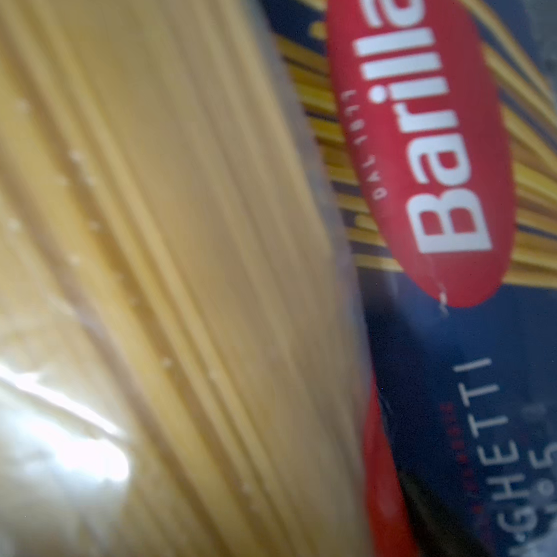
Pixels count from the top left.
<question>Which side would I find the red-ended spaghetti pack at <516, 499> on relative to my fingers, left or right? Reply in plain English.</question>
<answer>Should be right.</answer>
